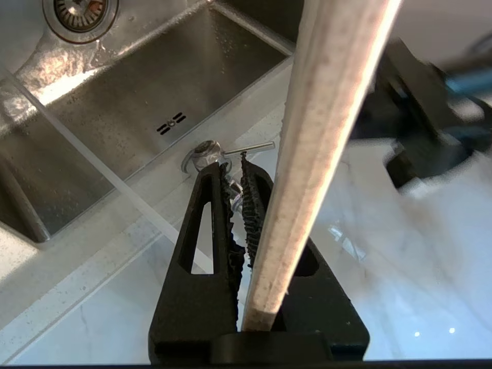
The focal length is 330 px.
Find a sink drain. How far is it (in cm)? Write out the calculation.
Location: (80, 18)
Edge pixels: (47, 21), (113, 21)
Size in the image = 113 − 47 = 66 px
True size ≈ 9.9 cm
Distance = focal length × true size / size in the image = 330 × 9.9 / 66 = 49.5 cm
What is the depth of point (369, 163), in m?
0.580
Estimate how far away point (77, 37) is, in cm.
49.4
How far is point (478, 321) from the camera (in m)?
0.453
